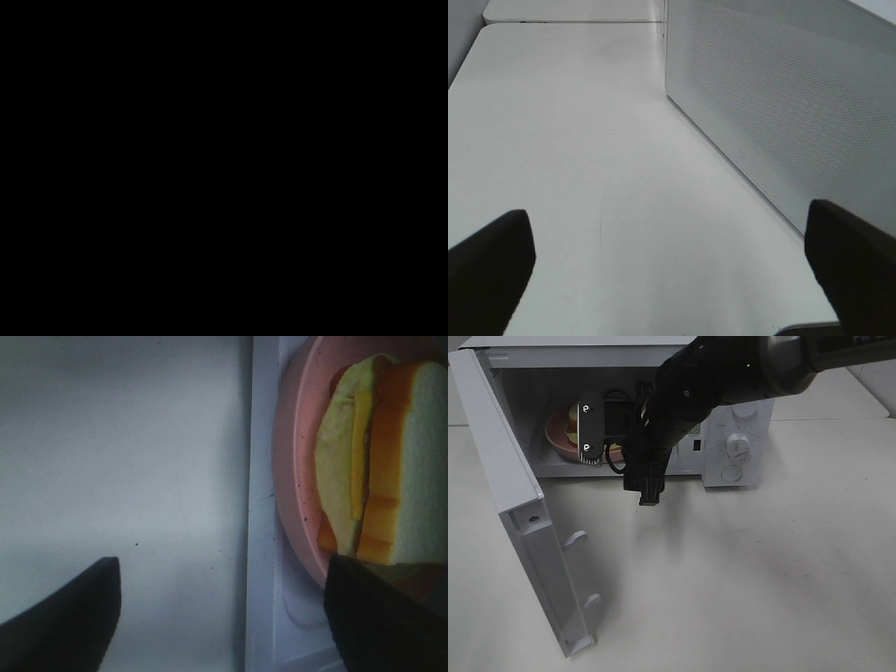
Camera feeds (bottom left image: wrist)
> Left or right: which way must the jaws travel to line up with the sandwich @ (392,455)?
right
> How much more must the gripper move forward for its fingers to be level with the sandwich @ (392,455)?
112 mm
